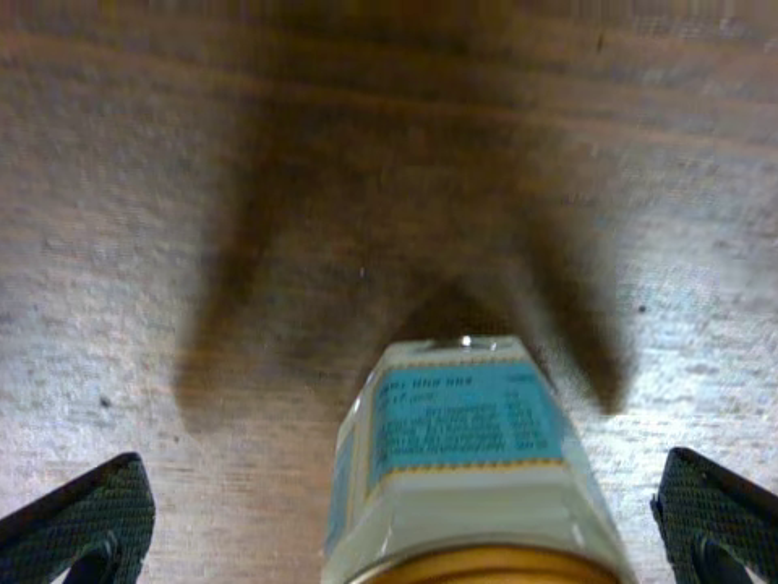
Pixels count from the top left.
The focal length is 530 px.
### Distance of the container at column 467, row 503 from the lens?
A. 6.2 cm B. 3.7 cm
A. 6.2 cm

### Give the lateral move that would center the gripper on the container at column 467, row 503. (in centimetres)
0.8 cm right.

